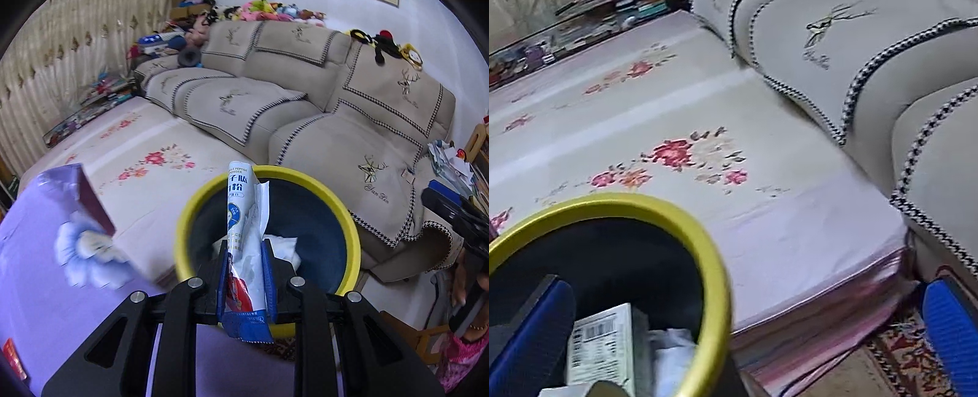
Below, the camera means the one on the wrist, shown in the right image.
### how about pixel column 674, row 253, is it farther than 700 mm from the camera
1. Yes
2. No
2.

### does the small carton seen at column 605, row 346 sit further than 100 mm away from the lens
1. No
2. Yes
2.

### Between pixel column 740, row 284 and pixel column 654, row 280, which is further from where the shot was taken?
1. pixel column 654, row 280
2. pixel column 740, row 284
2.

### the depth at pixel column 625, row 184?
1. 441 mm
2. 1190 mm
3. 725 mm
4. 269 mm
2.

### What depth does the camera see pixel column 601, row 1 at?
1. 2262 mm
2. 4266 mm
1.

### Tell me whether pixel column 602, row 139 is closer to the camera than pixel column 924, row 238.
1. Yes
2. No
2.

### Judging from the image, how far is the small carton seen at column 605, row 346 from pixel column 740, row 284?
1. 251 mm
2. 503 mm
2.

